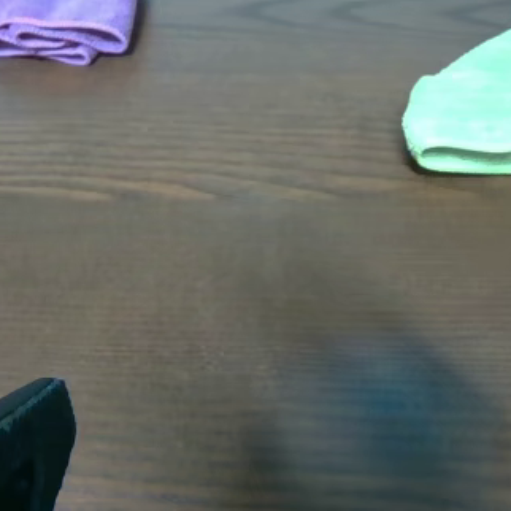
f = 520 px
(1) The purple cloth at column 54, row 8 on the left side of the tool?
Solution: yes
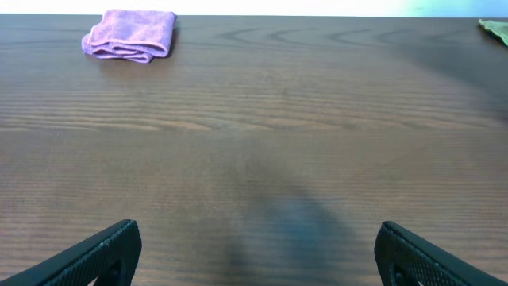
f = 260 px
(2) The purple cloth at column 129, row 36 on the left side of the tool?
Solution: yes
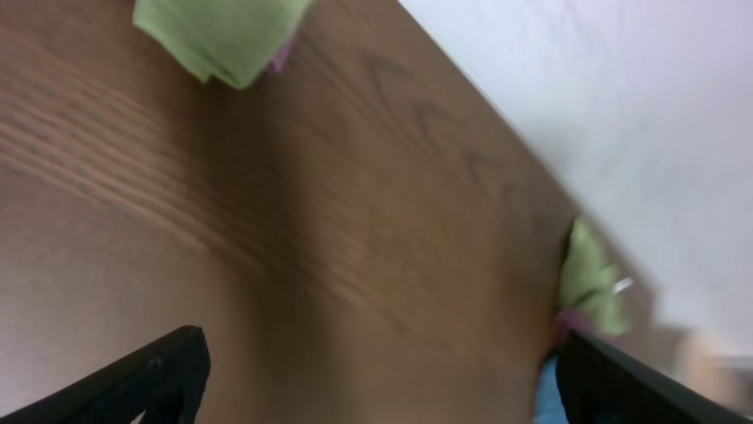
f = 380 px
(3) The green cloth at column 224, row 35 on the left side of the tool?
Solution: yes
